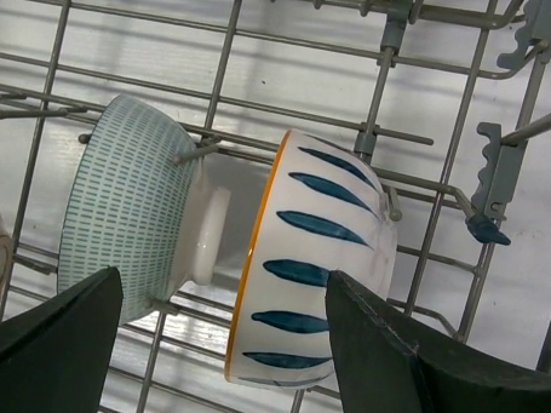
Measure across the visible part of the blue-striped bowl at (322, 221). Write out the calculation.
Real span ≈ 9.3 cm
Opposite edges: (288, 388), (347, 152)
Span in pixels = √((347 - 288)² + (388 - 152)²) = 243 px
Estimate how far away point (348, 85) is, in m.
0.290
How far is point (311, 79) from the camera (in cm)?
29.5
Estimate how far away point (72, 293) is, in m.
0.119
